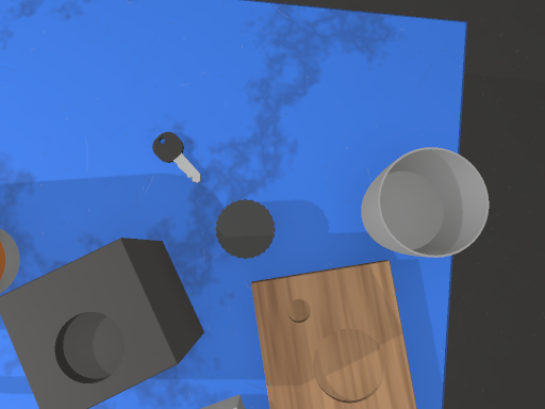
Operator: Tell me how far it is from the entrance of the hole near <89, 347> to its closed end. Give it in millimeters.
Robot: 8 millimetres.
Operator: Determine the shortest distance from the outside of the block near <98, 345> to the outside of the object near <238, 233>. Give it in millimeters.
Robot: 34 millimetres.
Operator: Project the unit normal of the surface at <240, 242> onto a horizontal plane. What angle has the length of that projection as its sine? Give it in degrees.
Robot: 0 deg.
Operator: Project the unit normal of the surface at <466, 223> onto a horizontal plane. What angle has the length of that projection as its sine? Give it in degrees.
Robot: 89 deg.
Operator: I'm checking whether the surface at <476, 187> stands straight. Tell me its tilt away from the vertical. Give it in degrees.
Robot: 0 deg.
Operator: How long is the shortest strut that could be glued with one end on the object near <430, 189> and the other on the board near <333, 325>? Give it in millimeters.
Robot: 6 millimetres.
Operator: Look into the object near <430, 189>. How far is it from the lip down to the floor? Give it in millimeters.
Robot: 51 millimetres.
